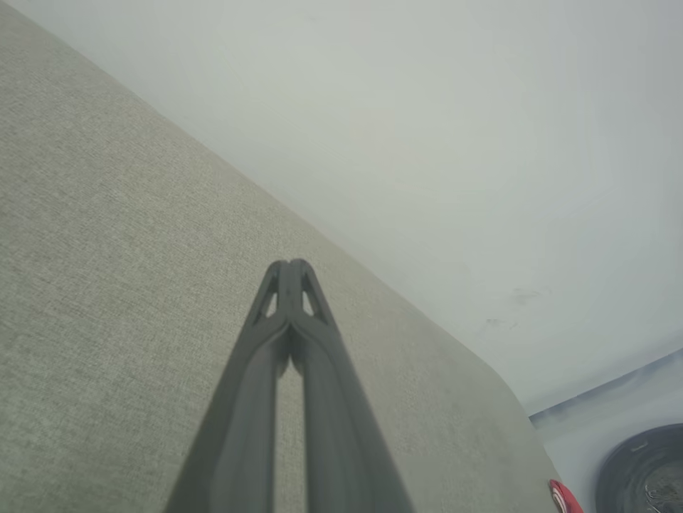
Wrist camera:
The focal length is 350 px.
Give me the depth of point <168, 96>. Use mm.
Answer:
543 mm.
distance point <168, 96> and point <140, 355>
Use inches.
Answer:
20.3 in.
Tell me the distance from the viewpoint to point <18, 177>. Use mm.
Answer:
183 mm.
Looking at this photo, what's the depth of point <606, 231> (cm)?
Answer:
79.8 cm.
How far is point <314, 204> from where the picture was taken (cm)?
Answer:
68.3 cm.
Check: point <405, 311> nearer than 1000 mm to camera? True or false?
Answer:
True.
